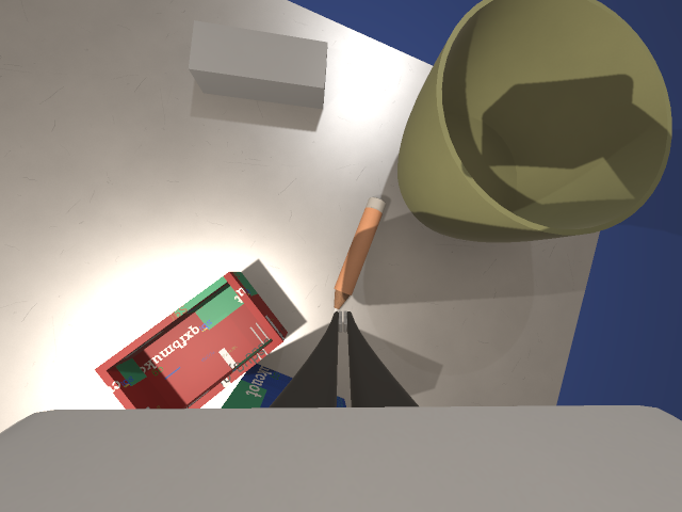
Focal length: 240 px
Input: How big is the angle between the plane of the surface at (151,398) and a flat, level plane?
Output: 90 degrees
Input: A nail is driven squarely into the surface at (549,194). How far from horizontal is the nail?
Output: 9 degrees
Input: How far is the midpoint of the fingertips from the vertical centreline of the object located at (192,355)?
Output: 9.7 centimetres
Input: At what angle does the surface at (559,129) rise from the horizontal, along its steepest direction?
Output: 82 degrees
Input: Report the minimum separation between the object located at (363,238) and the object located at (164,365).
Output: 3.8 centimetres
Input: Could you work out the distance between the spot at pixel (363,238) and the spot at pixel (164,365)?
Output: 17.0 centimetres
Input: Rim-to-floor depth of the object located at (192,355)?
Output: 2.2 centimetres
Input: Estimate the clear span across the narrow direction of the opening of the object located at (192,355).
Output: 4.9 centimetres
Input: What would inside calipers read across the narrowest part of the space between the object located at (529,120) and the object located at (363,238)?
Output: 1.6 centimetres
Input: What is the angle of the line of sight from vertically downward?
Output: 7 degrees
